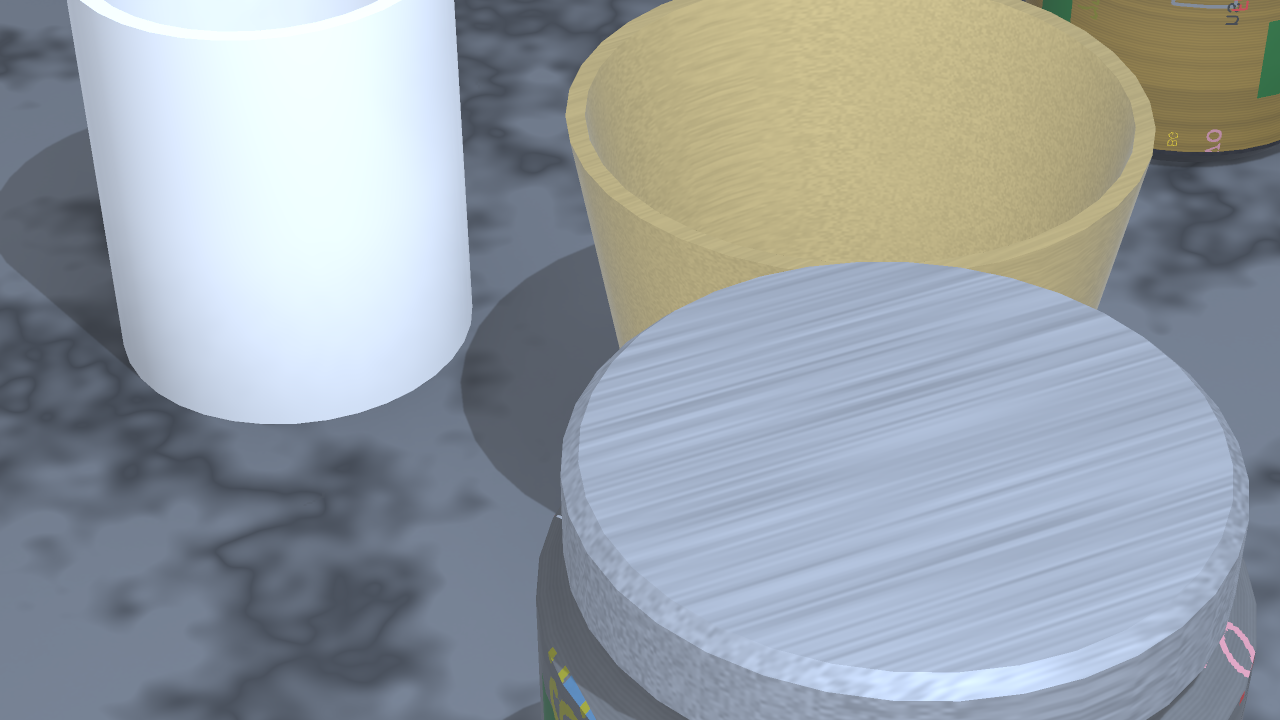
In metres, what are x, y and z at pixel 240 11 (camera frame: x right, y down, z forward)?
(-0.075, -0.065, 0.462)

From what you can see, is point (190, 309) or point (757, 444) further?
point (190, 309)

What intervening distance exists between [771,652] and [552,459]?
189 mm

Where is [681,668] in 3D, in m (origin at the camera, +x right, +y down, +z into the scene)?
(0.004, 0.032, 0.255)

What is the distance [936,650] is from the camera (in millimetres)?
247

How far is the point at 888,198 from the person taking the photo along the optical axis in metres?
0.432

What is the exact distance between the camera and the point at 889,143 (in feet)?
1.402

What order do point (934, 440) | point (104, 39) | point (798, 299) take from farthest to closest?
point (104, 39)
point (798, 299)
point (934, 440)

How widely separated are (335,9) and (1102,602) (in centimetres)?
25.1

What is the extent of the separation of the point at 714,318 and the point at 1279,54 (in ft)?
0.788

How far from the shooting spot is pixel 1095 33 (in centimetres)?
49.8

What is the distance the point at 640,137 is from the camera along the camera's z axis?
40.8 cm

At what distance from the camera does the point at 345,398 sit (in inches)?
17.43

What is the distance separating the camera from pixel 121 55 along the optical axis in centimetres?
40.5

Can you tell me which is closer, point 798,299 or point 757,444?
point 757,444

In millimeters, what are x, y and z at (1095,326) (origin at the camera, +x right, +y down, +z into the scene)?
(54, -4, 291)

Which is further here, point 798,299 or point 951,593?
point 798,299

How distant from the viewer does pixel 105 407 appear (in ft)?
1.469

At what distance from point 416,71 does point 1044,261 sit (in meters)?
0.120

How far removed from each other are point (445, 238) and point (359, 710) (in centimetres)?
9.6

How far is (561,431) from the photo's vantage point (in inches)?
17.36

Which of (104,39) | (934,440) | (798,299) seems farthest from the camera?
(104,39)

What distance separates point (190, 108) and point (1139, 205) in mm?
198
